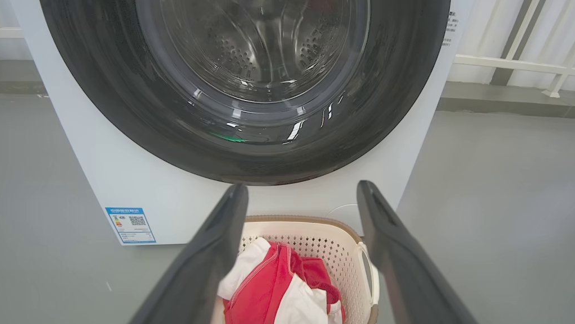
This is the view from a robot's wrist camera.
Prompt: What's the 3D distance the point at (140, 133) to the basket at (345, 238)?
Response: Around 0.391 metres.

Prompt: For the point at (140, 133) and the basket at (345, 238), whose distance to the camera is larger?
Response: The basket at (345, 238).

Prompt: So how far away from us is the point at (511, 74) in this picture?
Response: Around 1.306 metres.

Prompt: What distance is the point at (302, 118) from the camera at?
Response: Around 0.464 metres.

Prompt: So how far away from us is the point at (449, 9) in this picture?
Response: Around 0.328 metres.

